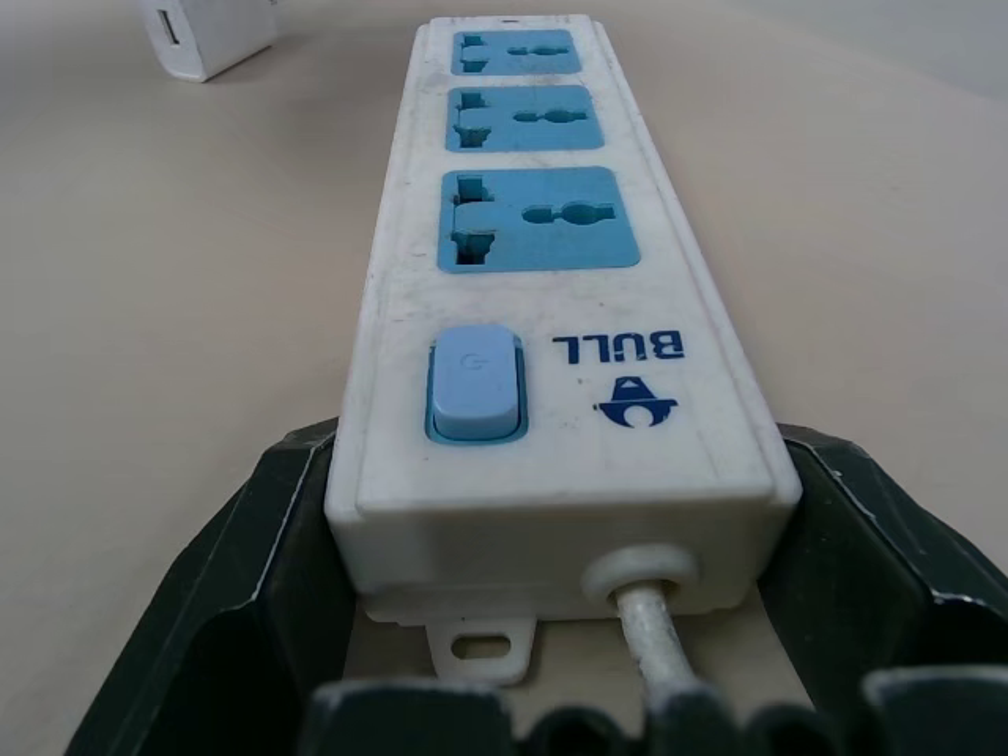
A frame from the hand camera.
the blue switch width (real): 1.0cm
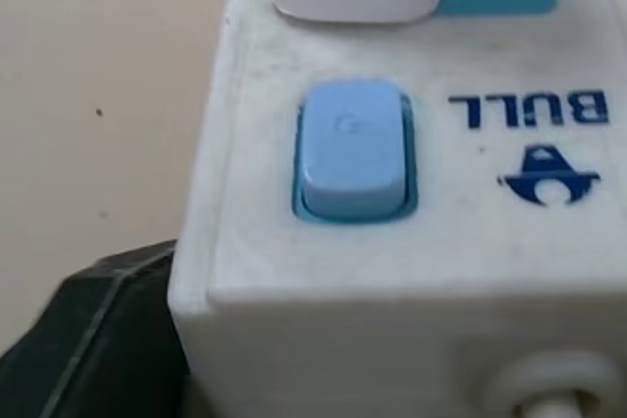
the switch width (real): 1.2cm
